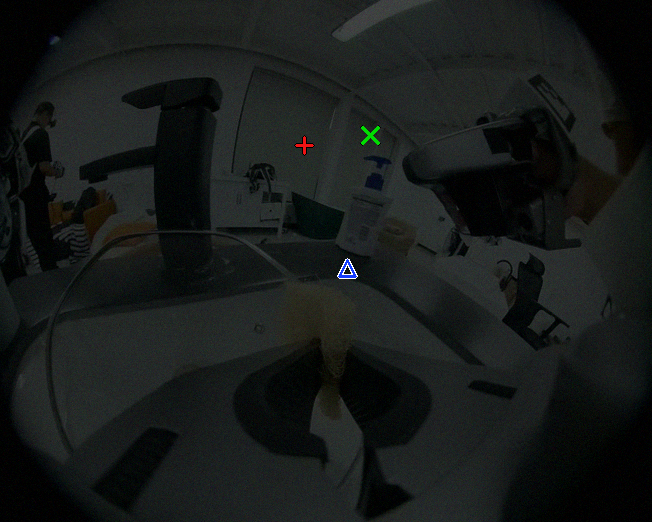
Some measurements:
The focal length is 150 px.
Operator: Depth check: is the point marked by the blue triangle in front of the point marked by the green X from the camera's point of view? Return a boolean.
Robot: true
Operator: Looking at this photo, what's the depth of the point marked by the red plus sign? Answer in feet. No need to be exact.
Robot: 7 feet
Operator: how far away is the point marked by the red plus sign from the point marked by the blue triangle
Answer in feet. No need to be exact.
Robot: 10 feet
